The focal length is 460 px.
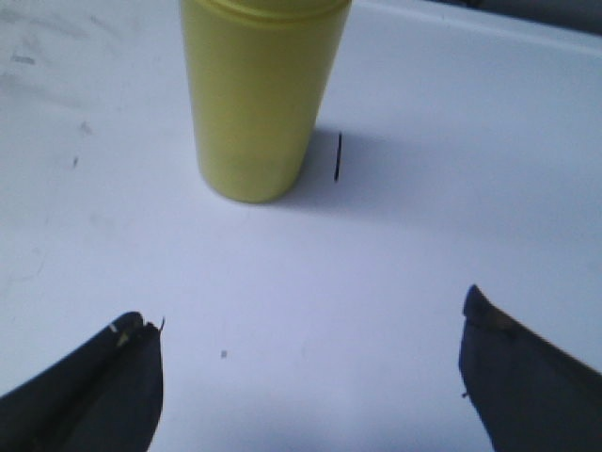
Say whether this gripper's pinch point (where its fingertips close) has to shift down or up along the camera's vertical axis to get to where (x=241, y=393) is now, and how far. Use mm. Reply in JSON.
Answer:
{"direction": "down", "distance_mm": 58}

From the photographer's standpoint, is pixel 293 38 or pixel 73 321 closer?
pixel 293 38

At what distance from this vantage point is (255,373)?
239 millimetres

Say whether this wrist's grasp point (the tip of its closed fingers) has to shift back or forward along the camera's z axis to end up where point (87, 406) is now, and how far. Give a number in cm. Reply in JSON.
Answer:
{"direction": "back", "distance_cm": 3.4}

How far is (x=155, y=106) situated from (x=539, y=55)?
298 mm

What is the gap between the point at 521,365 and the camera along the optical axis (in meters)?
0.086

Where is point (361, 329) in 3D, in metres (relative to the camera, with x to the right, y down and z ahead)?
(0.035, 0.063, 0.257)

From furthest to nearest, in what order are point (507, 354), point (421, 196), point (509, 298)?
point (421, 196)
point (509, 298)
point (507, 354)

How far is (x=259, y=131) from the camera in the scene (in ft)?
0.674

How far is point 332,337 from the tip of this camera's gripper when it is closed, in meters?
0.142

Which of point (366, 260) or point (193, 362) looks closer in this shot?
point (193, 362)

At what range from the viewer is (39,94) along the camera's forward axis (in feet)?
0.944

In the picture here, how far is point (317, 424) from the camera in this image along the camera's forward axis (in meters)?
0.234

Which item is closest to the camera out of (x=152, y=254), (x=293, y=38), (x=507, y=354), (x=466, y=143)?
(x=507, y=354)

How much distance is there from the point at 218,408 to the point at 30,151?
0.593 feet

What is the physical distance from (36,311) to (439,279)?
0.724ft

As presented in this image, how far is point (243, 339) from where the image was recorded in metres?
0.245

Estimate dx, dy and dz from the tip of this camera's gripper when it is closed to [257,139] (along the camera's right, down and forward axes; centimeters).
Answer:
(-2.2, -6.6, 9.6)

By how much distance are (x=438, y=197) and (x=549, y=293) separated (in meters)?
0.087

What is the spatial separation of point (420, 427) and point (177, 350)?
0.131 meters

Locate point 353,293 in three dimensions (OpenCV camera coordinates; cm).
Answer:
(3.2, 4.5, 26.5)

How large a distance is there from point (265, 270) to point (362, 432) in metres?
0.097

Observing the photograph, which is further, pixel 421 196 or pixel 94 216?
pixel 421 196

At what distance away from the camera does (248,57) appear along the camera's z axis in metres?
0.159

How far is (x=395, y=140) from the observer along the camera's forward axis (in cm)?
31.5

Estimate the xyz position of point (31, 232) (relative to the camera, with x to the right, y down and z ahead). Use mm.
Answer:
(-144, 9, 252)

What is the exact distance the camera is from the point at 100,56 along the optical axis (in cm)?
30.7
